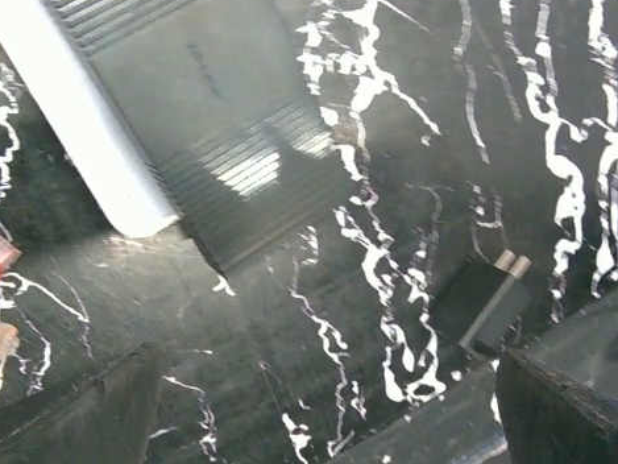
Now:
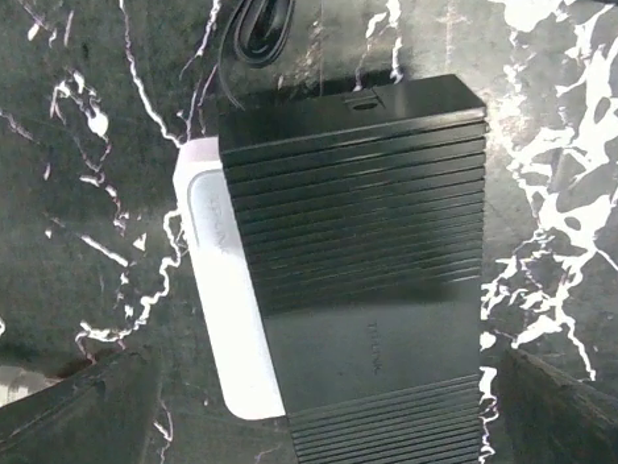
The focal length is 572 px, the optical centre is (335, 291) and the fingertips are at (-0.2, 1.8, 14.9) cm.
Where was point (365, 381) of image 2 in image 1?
[212, 113]
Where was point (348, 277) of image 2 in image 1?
out of view
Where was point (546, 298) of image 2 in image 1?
[357, 58]
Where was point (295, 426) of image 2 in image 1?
[172, 182]
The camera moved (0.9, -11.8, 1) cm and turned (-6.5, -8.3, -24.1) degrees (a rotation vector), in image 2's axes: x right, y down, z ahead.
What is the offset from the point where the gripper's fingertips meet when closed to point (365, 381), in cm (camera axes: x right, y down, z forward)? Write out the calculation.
In image 1: (212, 113)
Lens distortion: small
Corrected for the turn = (212, 113) rotated by (6.5, 8.3, 24.1) degrees = (390, 24)
Parallax in y = 24 - 381 = -357 px
Pixels from centre = 24 - 291 = -267 px
Depth = (focal length * move down - pixels from centre * move ahead) / parallax = (572 * (-11.8) - (-267) * 1) / (-357) = (-6749.6 - (-267)) / (-357) = -6482.6 / (-357) = 18.2 cm
Right of the camera = (x - centre x) * depth / focal length = (365 - 335) * 18.2 / 572 = 1.0 cm
Down from the camera = (y - centre y) * depth / focal length = (381 - 291) * 18.2 / 572 = 2.9 cm
Offset = (right, down, depth) - fingertips = (1.0, 2.9, 18.2) - (-0.2, 1.8, 14.9) = (1.2, 1.1, 3.3) cm
Between the fingers? no
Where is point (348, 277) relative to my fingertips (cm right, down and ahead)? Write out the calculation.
In image 1: out of view, so can't triangulate
Estimated depth ~ 15.8 cm
Right of the camera = (x - centre x) * depth / focal length = (348 - 335) * 15.8 / 572 = 0.4 cm
Down from the camera = (y - centre y) * depth / focal length = (277 - 291) * 15.8 / 572 = -0.4 cm
Offset = (right, down, depth) - fingertips = (0.4, -0.4, 15.8) - (-0.2, 1.8, 14.9) = (0.6, -2.2, 0.9) cm
Between the fingers? no
